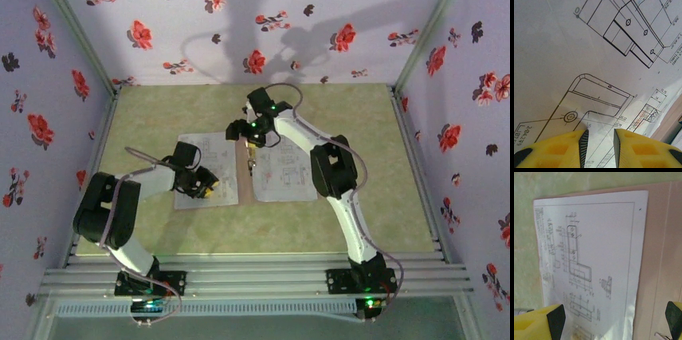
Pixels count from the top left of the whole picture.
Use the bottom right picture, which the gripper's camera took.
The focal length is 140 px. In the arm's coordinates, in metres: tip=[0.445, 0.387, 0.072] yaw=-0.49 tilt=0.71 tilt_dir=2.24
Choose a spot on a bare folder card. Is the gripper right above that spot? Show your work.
Bare folder card: at (675, 241)
Going straight down, the gripper lands at: (648, 286)
Gap right in the image: about 0.023 m
Gap up in the image: about 0.043 m
Image right, in the arm's axes = (cos(yaw), sin(yaw)) = (cos(-0.49), sin(-0.49)) = (0.882, -0.471)
Image up, in the arm's axes = (-sin(yaw), cos(yaw)) = (0.471, 0.882)
Move = gap right * image right + gap up * image up = 0.023 * (0.882, -0.471) + 0.043 * (0.471, 0.882) = (0.041, 0.027) m
Target = tip + move = (0.445, 0.387) + (0.041, 0.027) = (0.486, 0.414) m
Length of the move = sqrt(0.041^2 + 0.027^2) = 0.049 m
Lined up (within 0.02 m)? 0.049 >= 0.02, so no
